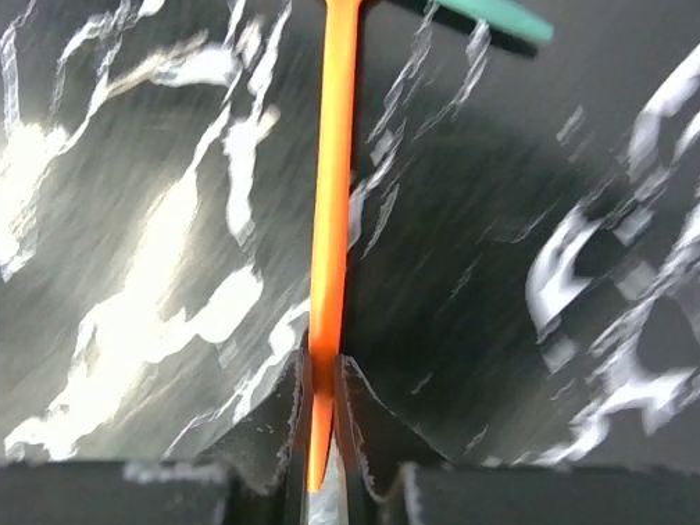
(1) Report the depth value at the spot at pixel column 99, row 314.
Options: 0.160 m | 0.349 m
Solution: 0.160 m
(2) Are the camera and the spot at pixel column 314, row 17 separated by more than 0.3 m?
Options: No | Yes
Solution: No
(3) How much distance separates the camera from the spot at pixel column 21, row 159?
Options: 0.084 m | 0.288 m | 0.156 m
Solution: 0.156 m
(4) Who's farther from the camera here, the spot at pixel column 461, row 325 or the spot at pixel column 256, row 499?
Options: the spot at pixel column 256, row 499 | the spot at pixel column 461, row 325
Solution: the spot at pixel column 461, row 325
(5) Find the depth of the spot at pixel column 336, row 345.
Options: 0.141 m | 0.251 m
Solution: 0.141 m
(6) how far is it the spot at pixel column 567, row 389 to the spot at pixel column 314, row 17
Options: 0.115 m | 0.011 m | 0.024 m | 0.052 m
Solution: 0.115 m
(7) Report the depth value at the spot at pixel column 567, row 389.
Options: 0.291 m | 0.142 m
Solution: 0.142 m
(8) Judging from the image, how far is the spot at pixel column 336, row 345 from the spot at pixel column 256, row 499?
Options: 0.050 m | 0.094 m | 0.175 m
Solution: 0.094 m
